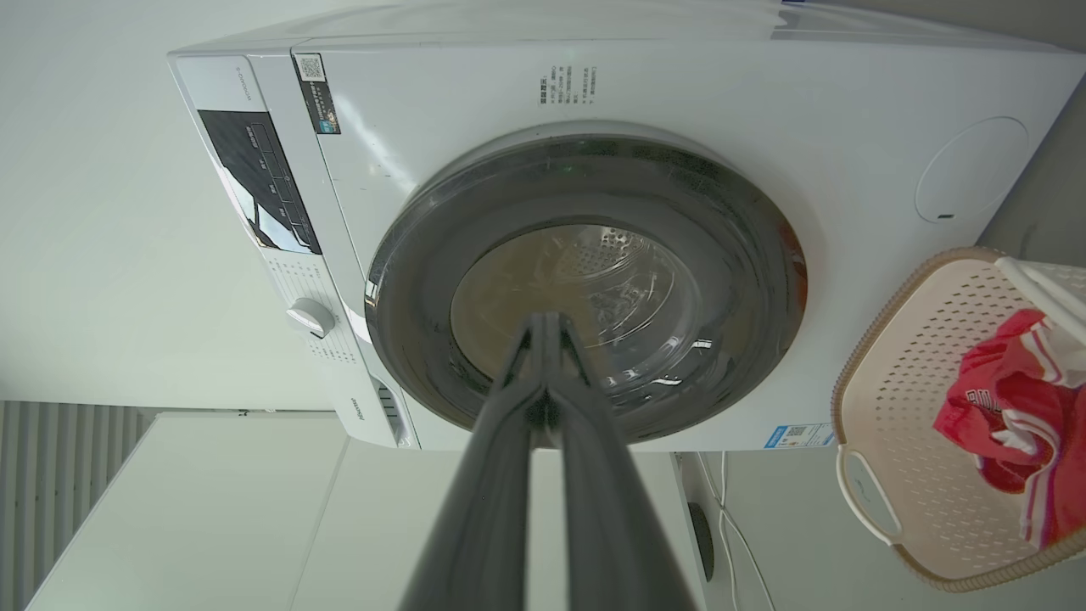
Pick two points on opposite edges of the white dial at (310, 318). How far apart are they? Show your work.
True size: about 5.4 cm
Edge pixels: (292, 306), (329, 331)
Size in pixels = sqrt((329 - 292)^2 + (331 - 306)^2) = 45 px
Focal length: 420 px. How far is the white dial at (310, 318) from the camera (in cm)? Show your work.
Depth = focal length * true size / size in pixels = 420 * 5.4 / 45 = 50.4 cm
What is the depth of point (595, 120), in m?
0.37
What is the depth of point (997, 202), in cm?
42.2
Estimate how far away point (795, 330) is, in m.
0.47
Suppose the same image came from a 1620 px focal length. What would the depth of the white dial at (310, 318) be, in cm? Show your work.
Depth = focal length * true size / size in pixels = 1620 * 5.4 / 45 = 194.4 cm
